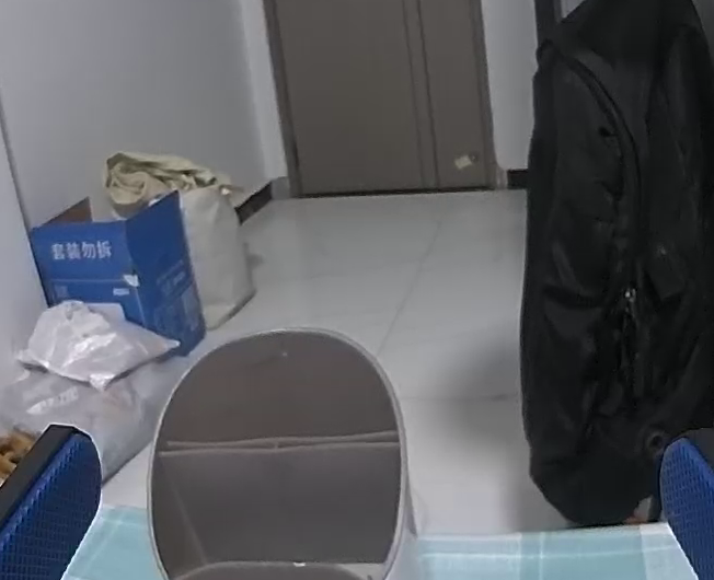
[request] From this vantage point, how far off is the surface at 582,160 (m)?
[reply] 0.426 metres
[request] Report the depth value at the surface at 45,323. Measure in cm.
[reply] 135.7 centimetres
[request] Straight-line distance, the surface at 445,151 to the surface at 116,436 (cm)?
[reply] 177.8 centimetres
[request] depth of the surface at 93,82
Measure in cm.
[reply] 162.8 centimetres
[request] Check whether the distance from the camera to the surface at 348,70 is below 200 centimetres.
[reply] No
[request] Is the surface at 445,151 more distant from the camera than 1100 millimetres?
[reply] Yes
